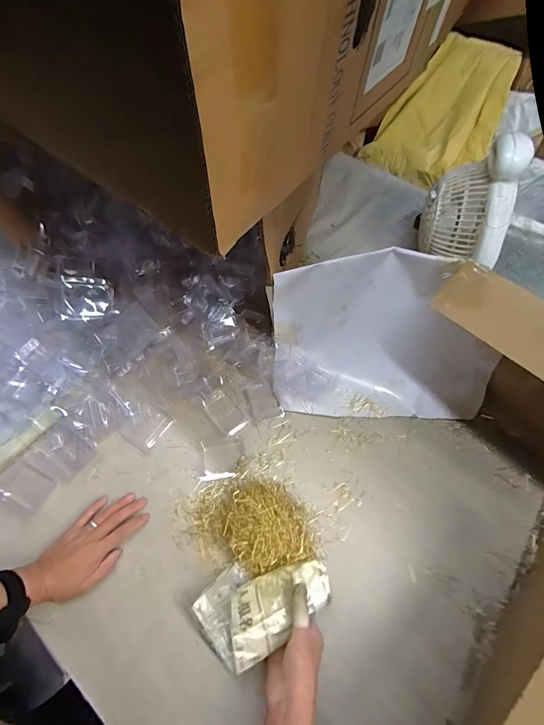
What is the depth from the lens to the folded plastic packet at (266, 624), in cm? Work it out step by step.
Edge pixels: (210, 648), (323, 563)
Actual size across the line of sight ≈ 18.1 cm
Size in pixels = √((323 - 210)² + (648 - 563)²) = 141 px
Focal length ≈ 340 px
Distance = focal length × actual size / size in pixels = 340 × 18.1 / 141 = 43.6 cm
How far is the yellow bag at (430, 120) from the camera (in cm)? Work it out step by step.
Edge pixels: (498, 43), (403, 179)
Actual size across the line of sight ≈ 51.4 cm
Size in pixels = √((498 - 403)² + (179 - 43)²) = 166 px
Distance = focal length × actual size / size in pixels = 340 × 51.4 / 166 = 105.3 cm
